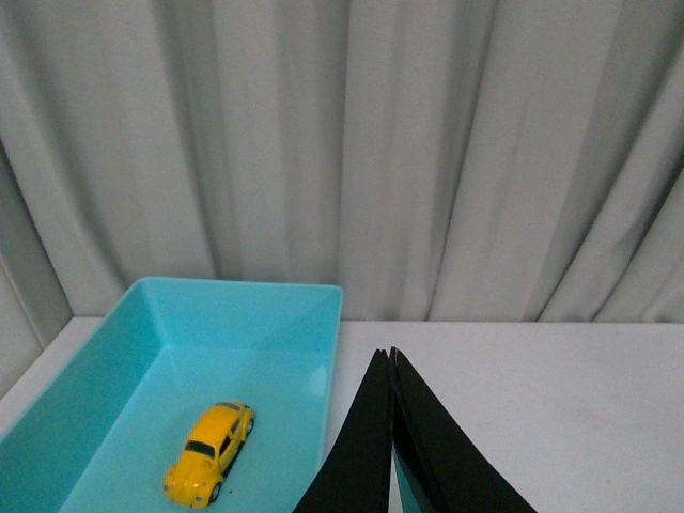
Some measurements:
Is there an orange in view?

No

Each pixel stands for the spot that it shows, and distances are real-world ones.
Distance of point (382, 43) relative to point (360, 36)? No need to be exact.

2 centimeters

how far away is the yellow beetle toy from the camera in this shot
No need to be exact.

37 centimeters

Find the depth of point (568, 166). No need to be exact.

44 centimeters

